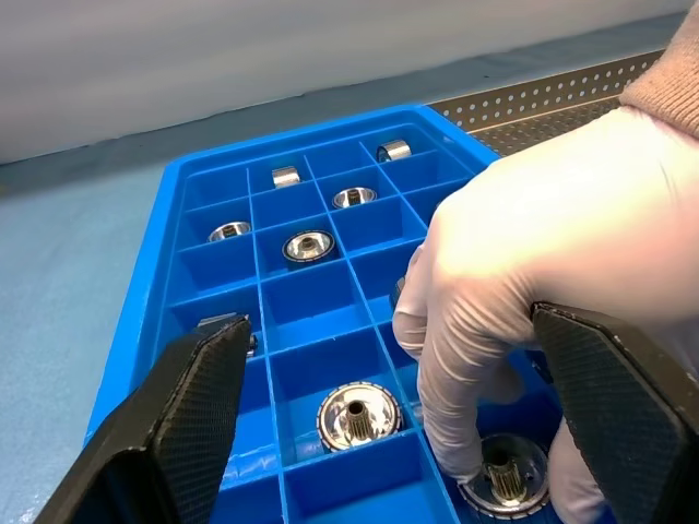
Tell me the distance from the viewpoint to the roller located at (x=502, y=479). Reply in plain English.
The depth is 153 mm.
